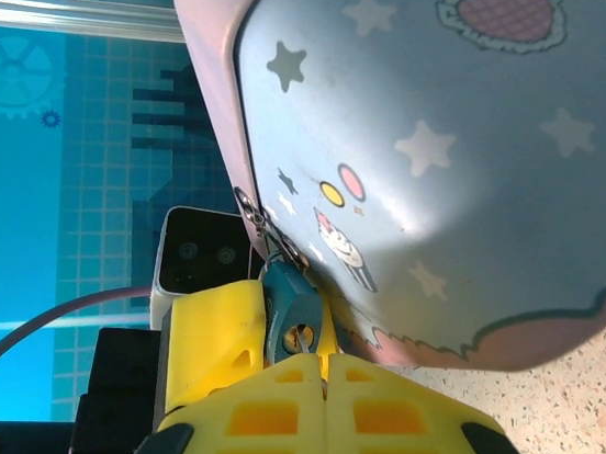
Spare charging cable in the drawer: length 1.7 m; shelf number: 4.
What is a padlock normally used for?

It is used to lock something shut so that it can't be opened without a key or code.

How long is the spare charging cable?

1.7 m

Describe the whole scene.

A yellow gripper reaches toward a teal lock at the latch of a pale blue and pink case printed with stars and cartoon pictures. A small device with a dark front and a cable sits behind the gripper. There is a bright blue background on the left and a speckled surface at the lower right.

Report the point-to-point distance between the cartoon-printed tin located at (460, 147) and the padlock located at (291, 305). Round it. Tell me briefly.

Roughly 6 cm.

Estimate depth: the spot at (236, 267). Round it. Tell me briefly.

About 21 cm from the camera.

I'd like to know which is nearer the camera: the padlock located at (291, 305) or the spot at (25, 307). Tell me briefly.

Pretty sure it's the padlock located at (291, 305).

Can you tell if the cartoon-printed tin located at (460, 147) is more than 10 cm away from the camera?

No

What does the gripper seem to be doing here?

It seems to be working at the lock on the front of the printed case, perhaps to unlock it.

